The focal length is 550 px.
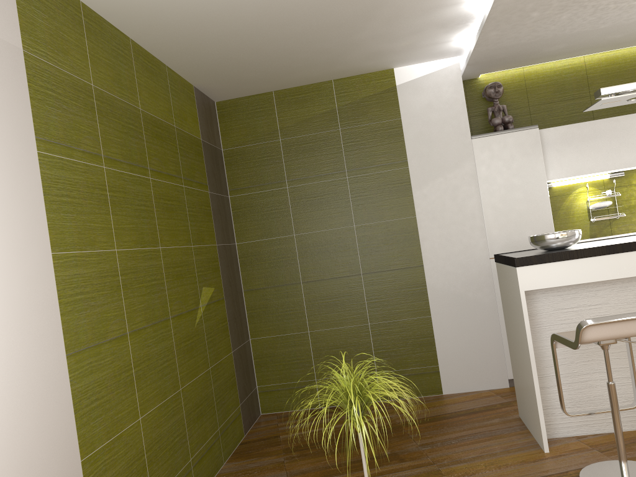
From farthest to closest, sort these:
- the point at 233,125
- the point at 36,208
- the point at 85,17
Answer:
the point at 233,125, the point at 85,17, the point at 36,208

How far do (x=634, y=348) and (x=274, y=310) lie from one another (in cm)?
270

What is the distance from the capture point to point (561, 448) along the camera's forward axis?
3.20 metres

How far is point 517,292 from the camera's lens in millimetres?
3255

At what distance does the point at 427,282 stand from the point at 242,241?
162 cm

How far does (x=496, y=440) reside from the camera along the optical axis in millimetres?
3463

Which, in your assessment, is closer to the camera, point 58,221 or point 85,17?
point 58,221

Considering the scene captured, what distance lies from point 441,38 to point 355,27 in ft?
2.68

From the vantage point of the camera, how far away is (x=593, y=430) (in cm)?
333

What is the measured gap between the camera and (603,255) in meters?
3.13

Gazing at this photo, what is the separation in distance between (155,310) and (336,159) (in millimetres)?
2216

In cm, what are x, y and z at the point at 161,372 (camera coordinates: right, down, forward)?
(-86, 73, 301)

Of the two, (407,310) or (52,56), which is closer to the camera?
(52,56)

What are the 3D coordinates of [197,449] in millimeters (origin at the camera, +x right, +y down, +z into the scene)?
(-731, 1275, 3331)

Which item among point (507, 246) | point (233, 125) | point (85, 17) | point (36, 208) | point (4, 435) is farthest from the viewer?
point (233, 125)

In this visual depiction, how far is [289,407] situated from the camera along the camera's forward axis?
474 cm

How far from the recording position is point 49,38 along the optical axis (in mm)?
2420

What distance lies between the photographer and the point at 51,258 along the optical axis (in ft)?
7.22

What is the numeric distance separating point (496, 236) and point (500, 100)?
1.31m

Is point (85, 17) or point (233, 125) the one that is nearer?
point (85, 17)

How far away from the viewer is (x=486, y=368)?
4.52m

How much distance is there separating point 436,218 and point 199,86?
86.5 inches

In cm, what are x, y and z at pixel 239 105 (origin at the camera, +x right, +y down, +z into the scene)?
(-68, -116, 479)
